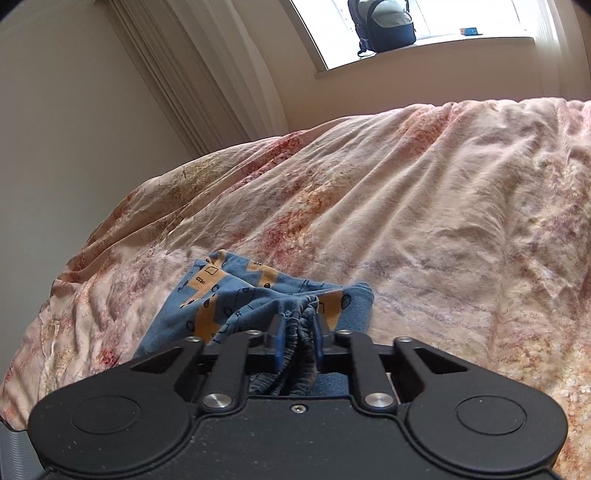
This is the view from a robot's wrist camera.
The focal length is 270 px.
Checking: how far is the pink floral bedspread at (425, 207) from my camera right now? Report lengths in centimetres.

It's 23.2 cm away.

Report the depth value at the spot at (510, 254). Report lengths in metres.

That's 0.165 m.

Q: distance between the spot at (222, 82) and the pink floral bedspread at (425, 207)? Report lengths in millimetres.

Just about 1862 mm.

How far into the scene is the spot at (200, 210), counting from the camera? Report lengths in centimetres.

Roughly 45.1 cm.

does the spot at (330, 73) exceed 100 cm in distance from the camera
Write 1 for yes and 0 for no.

1

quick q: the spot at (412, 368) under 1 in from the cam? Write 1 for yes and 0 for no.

0

